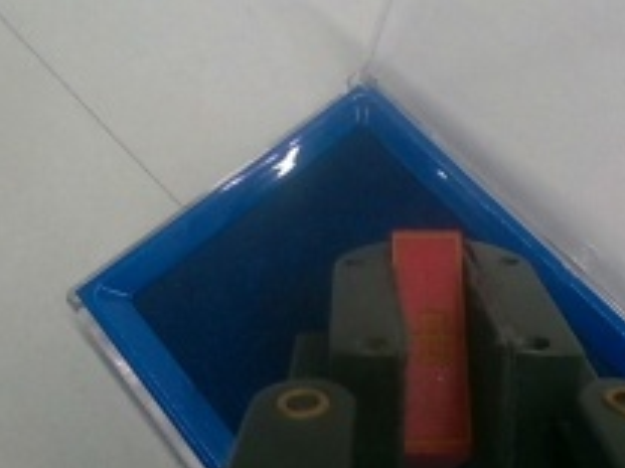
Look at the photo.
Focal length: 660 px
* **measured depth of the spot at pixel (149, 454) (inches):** 5.6
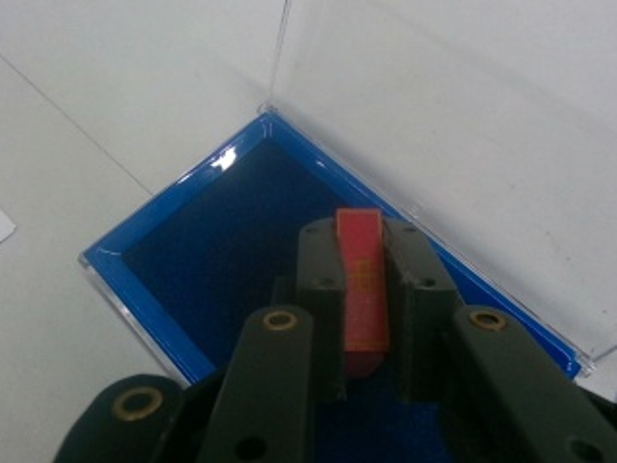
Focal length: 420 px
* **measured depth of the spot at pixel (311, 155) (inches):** 5.8
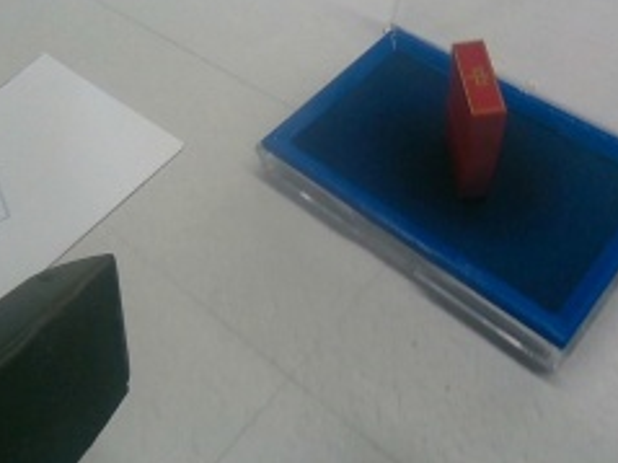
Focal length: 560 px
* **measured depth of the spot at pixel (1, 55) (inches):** 11.9
